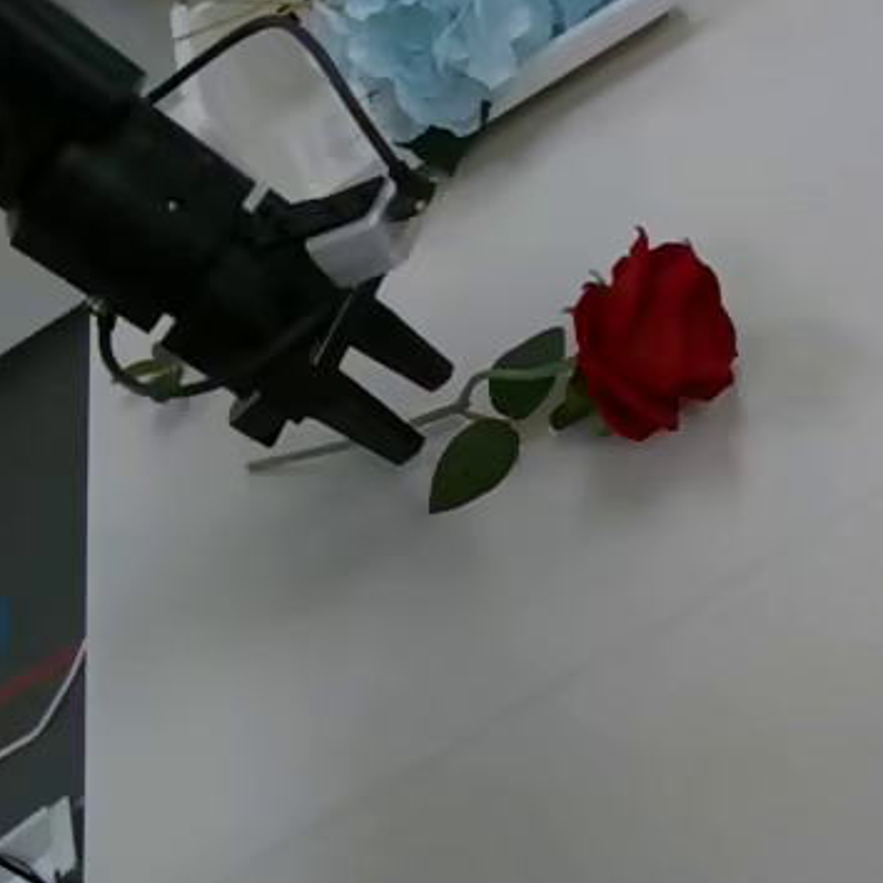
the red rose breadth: 7.2 cm
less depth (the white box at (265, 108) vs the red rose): The red rose
